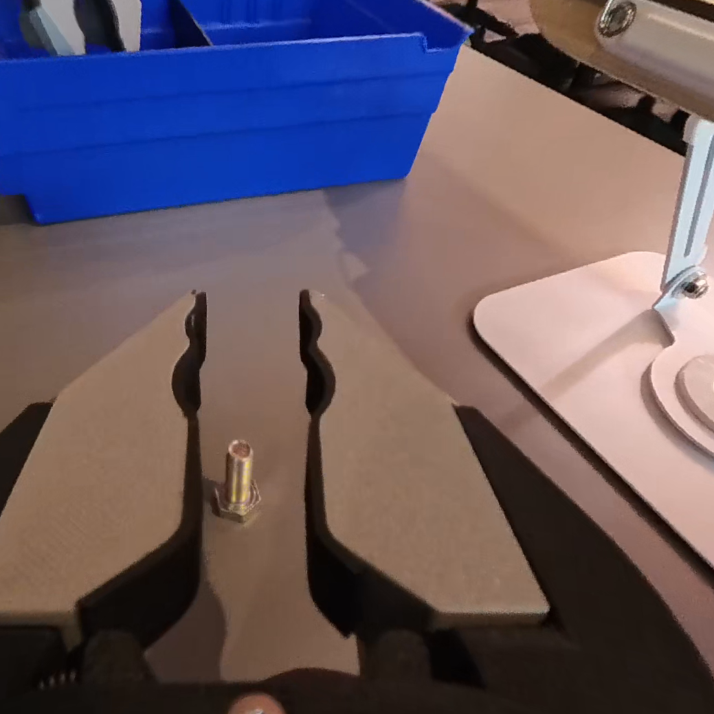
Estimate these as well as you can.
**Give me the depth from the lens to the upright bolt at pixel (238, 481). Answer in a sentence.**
Its depth is about 20.1 centimeters.

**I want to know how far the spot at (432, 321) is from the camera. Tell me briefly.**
31.8 centimeters.

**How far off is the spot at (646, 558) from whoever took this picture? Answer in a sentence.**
The spot at (646, 558) sits about 24.2 centimeters away.

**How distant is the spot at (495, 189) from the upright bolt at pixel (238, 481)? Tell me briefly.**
Approximately 31.9 centimeters.

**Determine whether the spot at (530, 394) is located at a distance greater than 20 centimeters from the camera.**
Yes.

